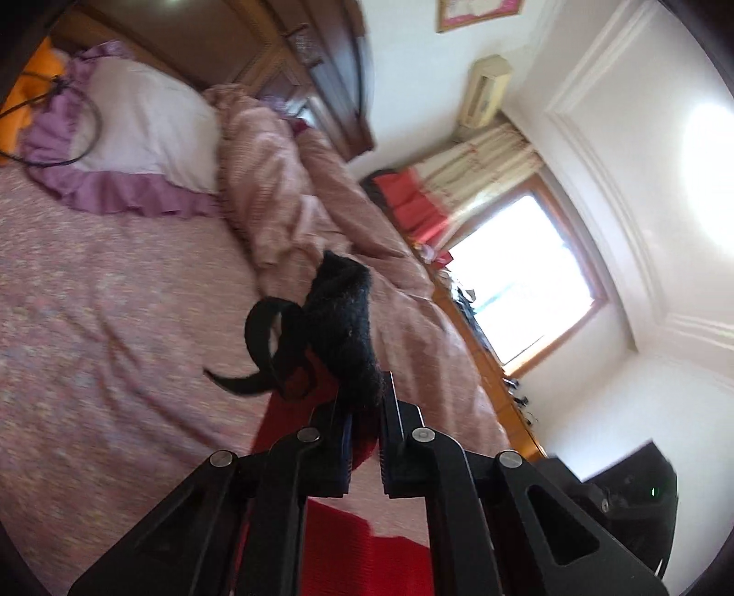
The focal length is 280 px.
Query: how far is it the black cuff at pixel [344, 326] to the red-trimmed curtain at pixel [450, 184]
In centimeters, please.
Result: 247.4 cm
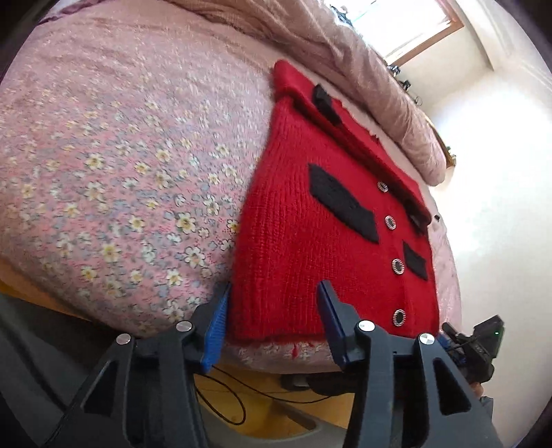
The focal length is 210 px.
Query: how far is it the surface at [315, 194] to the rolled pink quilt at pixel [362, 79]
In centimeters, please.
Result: 51.3 cm
